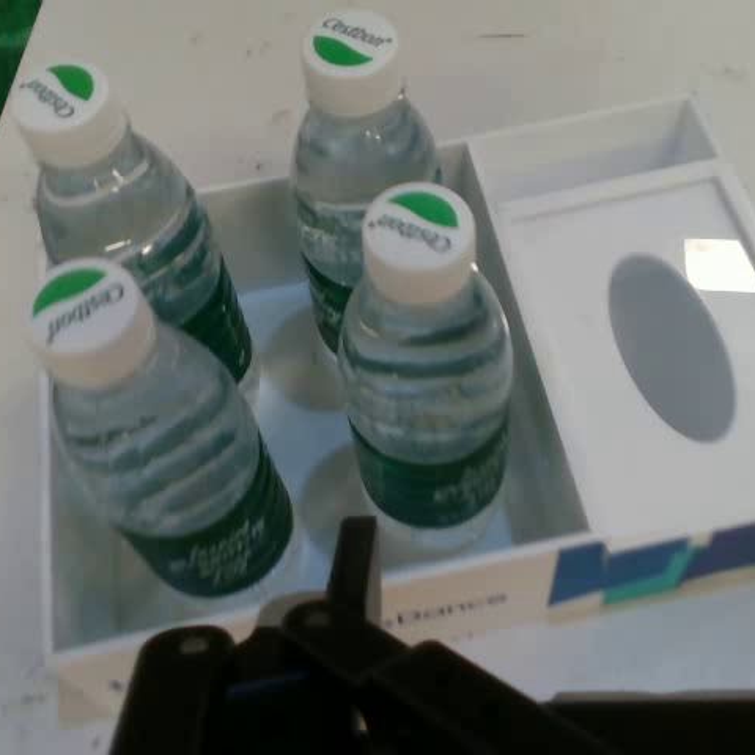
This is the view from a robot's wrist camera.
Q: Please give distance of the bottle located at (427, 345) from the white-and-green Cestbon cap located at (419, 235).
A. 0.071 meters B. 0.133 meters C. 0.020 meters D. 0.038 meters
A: D
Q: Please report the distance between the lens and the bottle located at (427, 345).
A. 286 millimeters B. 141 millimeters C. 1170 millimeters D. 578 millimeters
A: A
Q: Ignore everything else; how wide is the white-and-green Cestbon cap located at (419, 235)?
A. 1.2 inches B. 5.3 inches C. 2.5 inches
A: A
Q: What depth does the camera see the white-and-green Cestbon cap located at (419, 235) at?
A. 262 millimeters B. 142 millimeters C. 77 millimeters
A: A
